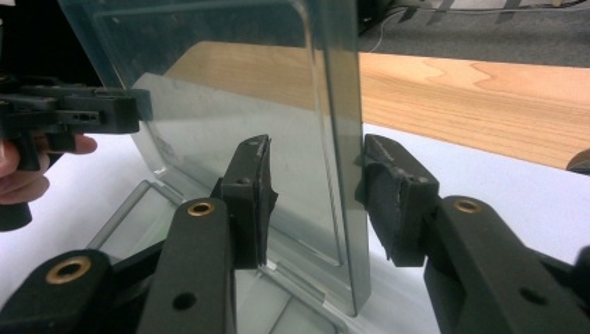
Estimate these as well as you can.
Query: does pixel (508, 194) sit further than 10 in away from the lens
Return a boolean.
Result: False
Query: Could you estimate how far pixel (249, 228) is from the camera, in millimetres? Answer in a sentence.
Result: Along the camera's viewing axis, pixel (249, 228) is 78 mm out.
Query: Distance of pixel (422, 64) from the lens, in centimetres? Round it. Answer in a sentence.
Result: In this image, the depth of pixel (422, 64) is roughly 28 cm.
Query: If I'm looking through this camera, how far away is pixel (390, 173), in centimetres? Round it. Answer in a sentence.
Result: The estimated depth of pixel (390, 173) from the camera is 8 cm.
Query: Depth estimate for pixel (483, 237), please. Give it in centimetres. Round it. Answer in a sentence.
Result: The camera is separated from pixel (483, 237) by 6 cm.
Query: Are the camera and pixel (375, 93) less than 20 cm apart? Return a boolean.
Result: False
